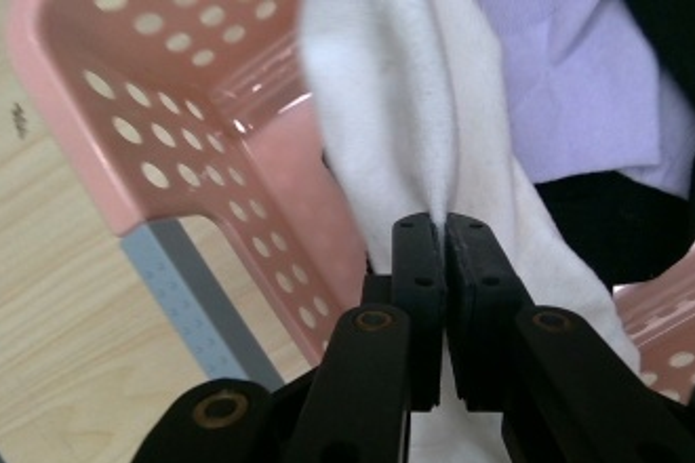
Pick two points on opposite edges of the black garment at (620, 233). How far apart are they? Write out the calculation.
Real size ≈ 4.4 cm
Edge pixels: (607, 173), (630, 280)
Apparent size = √((630 − 607)² + (280 − 173)²) = 109 px
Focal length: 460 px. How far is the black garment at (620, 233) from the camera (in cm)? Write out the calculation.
Depth = focal length × real size / apparent size = 460 × 4.4 / 109 = 18.6 cm
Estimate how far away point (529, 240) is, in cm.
15.6
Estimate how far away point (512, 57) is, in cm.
17.2
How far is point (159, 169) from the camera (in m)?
0.14
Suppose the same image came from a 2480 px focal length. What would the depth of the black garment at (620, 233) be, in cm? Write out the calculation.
Depth = focal length × real size / apparent size = 2480 × 4.4 / 109 = 100.1 cm
